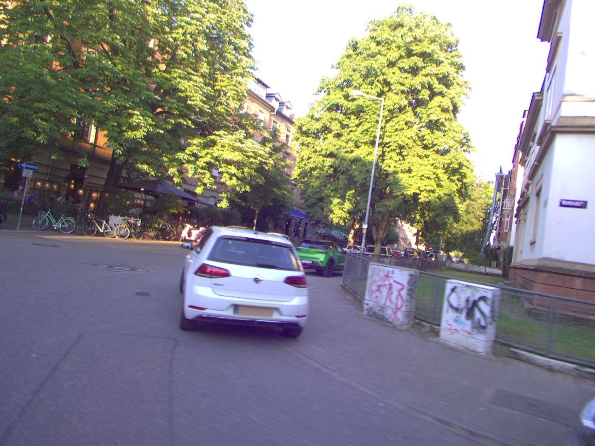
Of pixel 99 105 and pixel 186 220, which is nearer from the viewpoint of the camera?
pixel 99 105

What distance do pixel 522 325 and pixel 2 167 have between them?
72.4 feet

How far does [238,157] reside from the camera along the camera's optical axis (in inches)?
754

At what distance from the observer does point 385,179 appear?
72.0 ft

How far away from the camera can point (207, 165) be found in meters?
19.3

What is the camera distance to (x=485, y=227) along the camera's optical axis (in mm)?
58409

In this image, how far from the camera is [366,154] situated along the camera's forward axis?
767 inches

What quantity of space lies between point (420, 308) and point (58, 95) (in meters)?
14.1

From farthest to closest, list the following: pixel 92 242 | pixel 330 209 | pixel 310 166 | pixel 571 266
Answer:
1. pixel 330 209
2. pixel 310 166
3. pixel 92 242
4. pixel 571 266

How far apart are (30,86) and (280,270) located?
14362 mm

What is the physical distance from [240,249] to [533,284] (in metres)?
8.81

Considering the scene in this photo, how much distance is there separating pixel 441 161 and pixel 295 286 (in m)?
15.5

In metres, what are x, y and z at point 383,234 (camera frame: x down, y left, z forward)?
(0.65, -5.06, 22.07)

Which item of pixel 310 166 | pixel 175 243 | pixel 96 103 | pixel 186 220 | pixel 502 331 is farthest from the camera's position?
pixel 186 220

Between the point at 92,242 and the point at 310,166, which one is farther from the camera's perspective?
the point at 310,166

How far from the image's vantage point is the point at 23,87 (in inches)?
556

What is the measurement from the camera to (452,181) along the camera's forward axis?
20.8 metres

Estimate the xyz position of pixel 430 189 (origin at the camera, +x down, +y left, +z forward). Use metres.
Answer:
(-1.55, -6.40, 17.97)

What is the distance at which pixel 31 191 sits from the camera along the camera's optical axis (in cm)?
1930

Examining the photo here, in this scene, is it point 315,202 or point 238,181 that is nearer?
point 238,181

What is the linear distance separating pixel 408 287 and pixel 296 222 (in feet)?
151

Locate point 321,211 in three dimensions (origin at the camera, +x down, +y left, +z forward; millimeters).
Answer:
(-1437, -3128, 48951)

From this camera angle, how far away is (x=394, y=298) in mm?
7379
